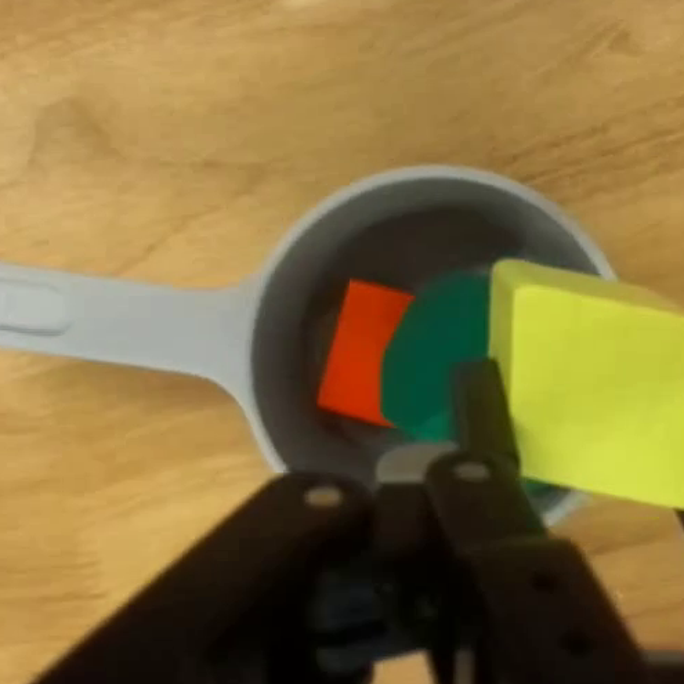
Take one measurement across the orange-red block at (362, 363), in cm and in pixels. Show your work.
Physical size: about 3.3 cm
Edges: (352, 417), (378, 284)
Size in the image = sqrt((378 - 352)^2 + (417 - 284)^2) = 136 px
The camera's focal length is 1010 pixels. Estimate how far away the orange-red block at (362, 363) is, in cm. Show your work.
Depth = focal length * physical size / size in the image = 1010 * 3.3 / 136 = 24.5 cm
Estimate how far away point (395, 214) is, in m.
0.260
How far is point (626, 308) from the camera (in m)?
0.146
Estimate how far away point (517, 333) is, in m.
0.147
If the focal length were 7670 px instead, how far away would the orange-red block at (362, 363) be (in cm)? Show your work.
Depth = focal length * physical size / size in the image = 7670 * 3.3 / 136 = 186.1 cm
